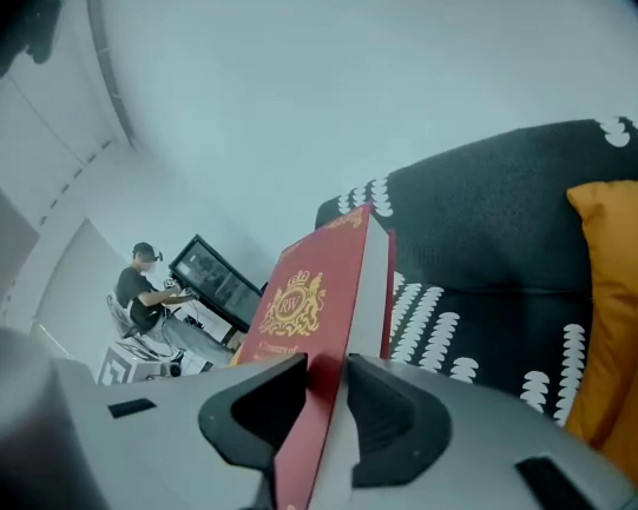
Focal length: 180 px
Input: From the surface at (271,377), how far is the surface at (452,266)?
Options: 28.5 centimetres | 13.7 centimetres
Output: 28.5 centimetres
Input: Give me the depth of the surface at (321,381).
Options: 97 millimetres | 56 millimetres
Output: 97 millimetres
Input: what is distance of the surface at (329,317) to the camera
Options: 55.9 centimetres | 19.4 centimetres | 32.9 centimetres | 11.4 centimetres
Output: 11.4 centimetres
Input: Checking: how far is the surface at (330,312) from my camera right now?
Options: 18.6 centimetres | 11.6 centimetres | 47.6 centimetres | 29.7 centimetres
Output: 11.6 centimetres
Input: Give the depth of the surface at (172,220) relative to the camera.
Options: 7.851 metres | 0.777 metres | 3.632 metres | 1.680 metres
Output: 1.680 metres
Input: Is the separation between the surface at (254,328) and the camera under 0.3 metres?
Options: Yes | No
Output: Yes
